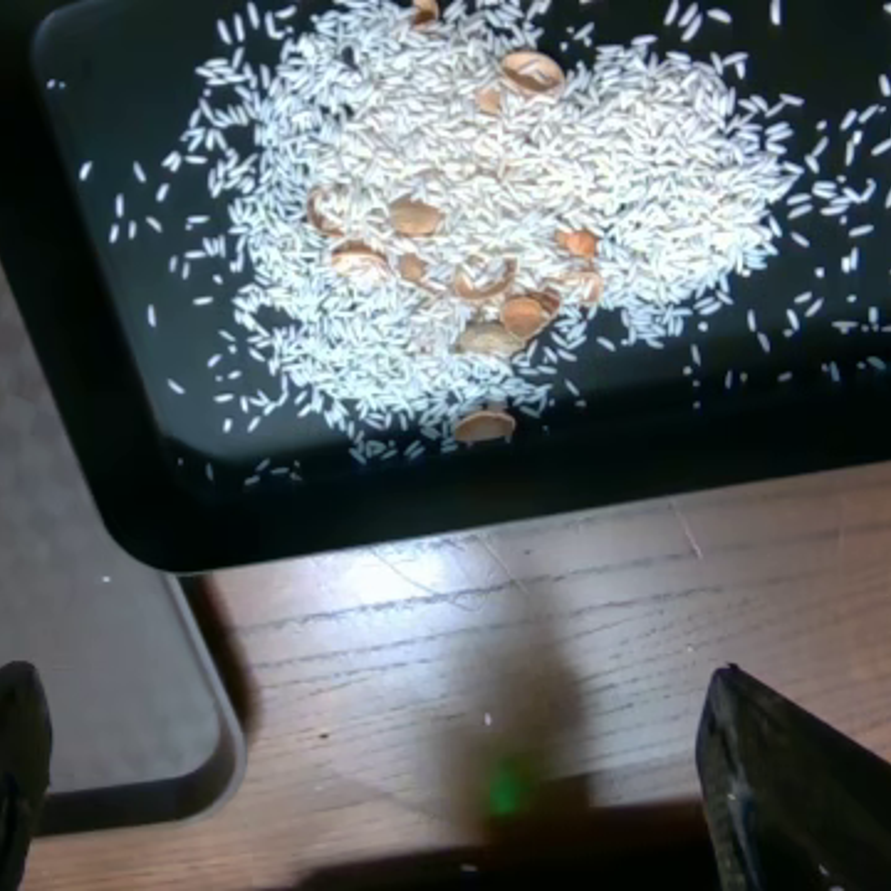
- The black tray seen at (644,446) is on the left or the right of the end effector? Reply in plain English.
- To grasp the black tray seen at (644,446), the jaws have to slide right.
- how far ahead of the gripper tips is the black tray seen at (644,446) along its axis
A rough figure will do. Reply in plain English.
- Along the gripper's pointing direction, the black tray seen at (644,446) lies ahead of the fingertips by 16 centimetres.
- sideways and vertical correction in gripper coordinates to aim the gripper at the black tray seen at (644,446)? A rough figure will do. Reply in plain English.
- Aligning the claw with the black tray seen at (644,446) in the gripper frame takes 9 centimetres to the right and 4 centimetres down.
